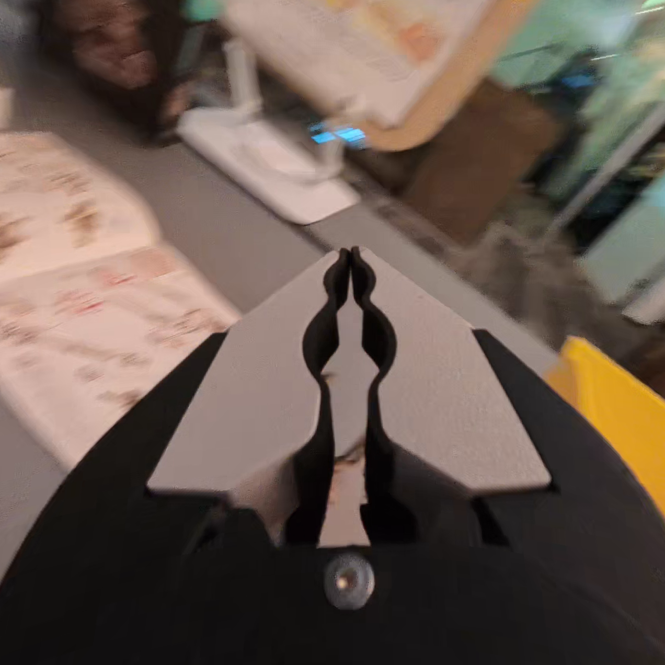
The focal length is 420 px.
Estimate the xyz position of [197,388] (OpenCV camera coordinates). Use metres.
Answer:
(-0.026, 0.010, 0.085)

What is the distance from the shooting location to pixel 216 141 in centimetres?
49.4

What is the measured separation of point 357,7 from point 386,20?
1.18 inches

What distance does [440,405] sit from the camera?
0.258 ft

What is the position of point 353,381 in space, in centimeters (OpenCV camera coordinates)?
(1.8, 3.7, 34.0)

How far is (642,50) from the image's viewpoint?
3740 millimetres

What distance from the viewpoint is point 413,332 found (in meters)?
0.095

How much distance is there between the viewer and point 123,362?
0.840ft

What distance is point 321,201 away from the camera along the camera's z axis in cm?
52.5

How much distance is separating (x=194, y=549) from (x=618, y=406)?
0.404 m

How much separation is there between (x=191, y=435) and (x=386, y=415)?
0.034 metres

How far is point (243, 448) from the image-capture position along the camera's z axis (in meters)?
0.074

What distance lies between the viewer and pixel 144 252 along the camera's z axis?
1.047 ft

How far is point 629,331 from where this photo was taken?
3.453m

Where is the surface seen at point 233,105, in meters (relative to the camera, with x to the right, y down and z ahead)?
(-0.146, -0.338, 0.601)
